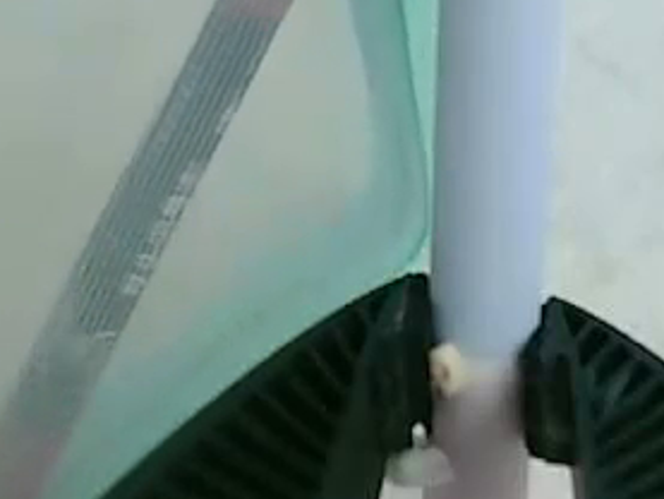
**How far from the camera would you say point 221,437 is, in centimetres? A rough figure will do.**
10cm

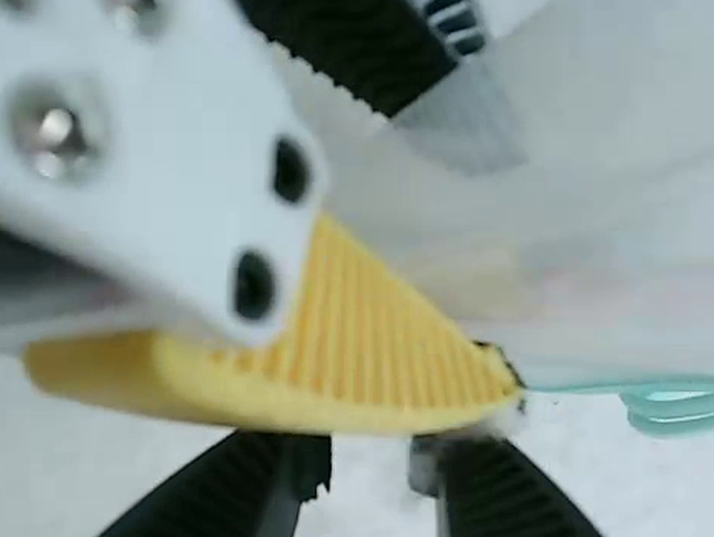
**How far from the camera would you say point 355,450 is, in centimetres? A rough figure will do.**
22cm

